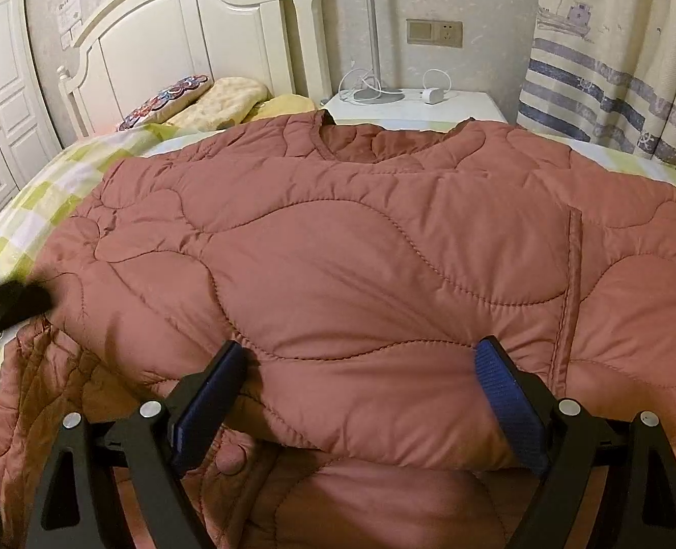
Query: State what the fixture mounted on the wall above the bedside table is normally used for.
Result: Plugging in electrical devices
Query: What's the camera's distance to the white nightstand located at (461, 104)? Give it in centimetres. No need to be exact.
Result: around 76 centimeters
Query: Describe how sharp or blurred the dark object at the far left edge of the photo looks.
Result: Blurred
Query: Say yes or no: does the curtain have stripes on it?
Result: Yes
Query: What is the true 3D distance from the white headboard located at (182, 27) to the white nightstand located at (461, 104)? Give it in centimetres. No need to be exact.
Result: around 106 centimeters
